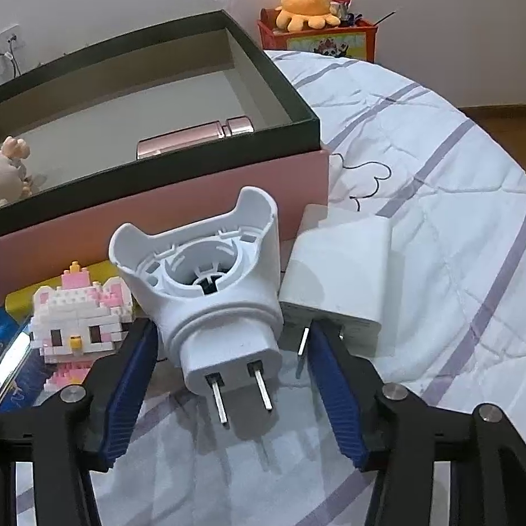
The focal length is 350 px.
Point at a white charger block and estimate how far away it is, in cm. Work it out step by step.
Location: (336, 274)
Edge pixels: (289, 258), (387, 283)
Span in pixels = √((387 - 289)² + (283 - 258)²) = 101 px
Real span ≈ 3.8 cm
Depth = focal length · real span / span in pixels = 350 · 3.8 / 101 = 13.2 cm
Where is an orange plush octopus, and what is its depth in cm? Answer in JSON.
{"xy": [304, 2], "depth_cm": 80.0}
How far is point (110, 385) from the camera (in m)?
0.079
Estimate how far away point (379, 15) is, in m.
0.987
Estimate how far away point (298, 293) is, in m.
0.120
